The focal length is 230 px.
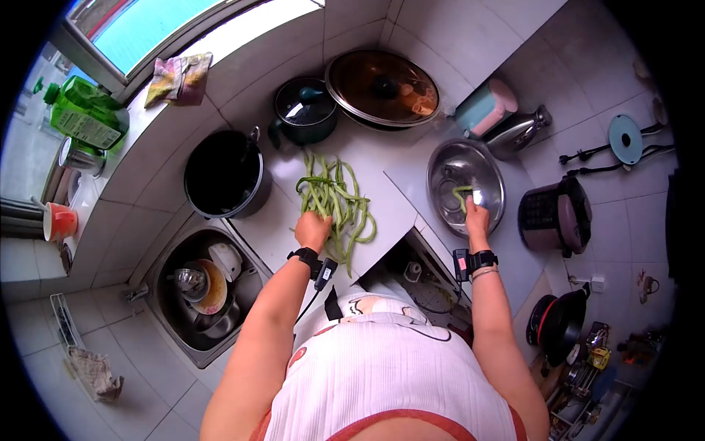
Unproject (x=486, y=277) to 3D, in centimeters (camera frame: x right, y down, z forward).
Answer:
(29.1, 10.1, 37.1)

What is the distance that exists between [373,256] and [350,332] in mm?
400

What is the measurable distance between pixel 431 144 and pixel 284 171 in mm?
1026

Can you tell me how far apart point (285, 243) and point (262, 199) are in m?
0.14

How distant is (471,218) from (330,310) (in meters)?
0.37

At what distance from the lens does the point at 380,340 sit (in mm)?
248

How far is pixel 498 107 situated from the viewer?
1.493 feet

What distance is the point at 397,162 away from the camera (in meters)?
0.69

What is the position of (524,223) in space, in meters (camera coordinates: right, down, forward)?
(0.669, -0.012, 0.617)

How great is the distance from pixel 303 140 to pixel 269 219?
9.85 inches

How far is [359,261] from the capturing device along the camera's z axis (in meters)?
0.64

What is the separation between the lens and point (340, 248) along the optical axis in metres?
0.60

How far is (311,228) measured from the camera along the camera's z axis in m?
0.51

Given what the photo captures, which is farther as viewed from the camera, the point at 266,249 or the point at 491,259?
the point at 266,249

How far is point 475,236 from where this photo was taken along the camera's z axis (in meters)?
0.42

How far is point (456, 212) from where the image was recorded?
648 millimetres

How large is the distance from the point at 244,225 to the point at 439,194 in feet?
1.99

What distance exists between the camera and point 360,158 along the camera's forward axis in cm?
64.2

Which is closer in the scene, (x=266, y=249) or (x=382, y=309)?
(x=382, y=309)

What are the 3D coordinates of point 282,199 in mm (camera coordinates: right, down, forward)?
(-166, -79, 634)
